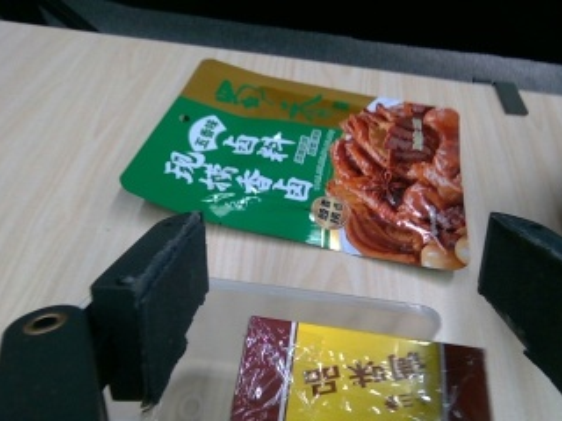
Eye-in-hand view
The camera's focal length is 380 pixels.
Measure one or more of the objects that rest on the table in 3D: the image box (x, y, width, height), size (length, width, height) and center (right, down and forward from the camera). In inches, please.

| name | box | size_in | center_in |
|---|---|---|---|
| green food packet | [121, 60, 346, 210] | [8.7, 6.1, 0.8] | [0.9, -1.7, 11.1] |

